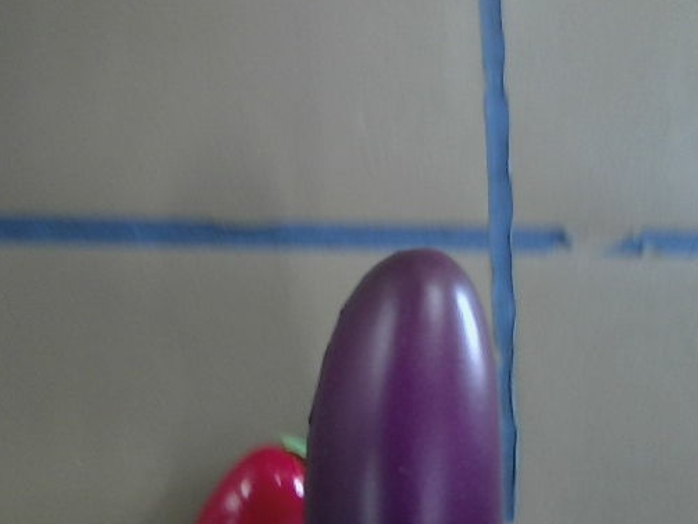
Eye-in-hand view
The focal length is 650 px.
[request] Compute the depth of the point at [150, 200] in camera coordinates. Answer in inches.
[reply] 9.3 inches
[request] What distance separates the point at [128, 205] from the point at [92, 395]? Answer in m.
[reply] 0.068 metres
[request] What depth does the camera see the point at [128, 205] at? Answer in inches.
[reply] 9.2 inches
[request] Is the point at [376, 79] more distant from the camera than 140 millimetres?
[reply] yep
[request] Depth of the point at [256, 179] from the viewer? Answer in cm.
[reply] 24.2 centimetres
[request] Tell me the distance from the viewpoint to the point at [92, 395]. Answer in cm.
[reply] 22.4 centimetres
